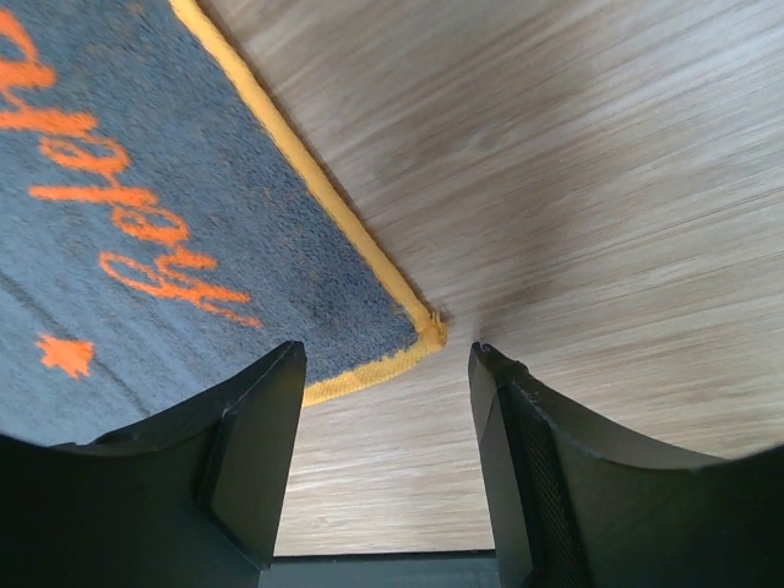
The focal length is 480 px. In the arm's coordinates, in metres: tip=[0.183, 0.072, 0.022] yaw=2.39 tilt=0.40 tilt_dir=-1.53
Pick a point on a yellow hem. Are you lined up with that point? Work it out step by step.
Yellow hem: pixel (431, 330)
Going straight down, the gripper lands at: (393, 333)
Offset right in the picture ≈ 0.012 m
Offset up in the picture ≈ 0.005 m
Picture right, in the arm's axes = (cos(yaw), sin(yaw)) = (cos(2.39), sin(2.39)) = (-0.731, 0.683)
Picture up, in the arm's axes = (-sin(yaw), cos(yaw)) = (-0.683, -0.731)
Move = offset right × picture right + offset up × picture up = 0.012 × (-0.731, 0.683) + 0.005 × (-0.683, -0.731) = (-0.012, 0.005) m
New position = tip + move = (0.183, 0.072) + (-0.012, 0.005) = (0.171, 0.077) m
Length of the move = √((-0.012)² + 0.005²) = 0.013 m
Lined up (within 0.02 m)? 0.013 < 0.02, so yes
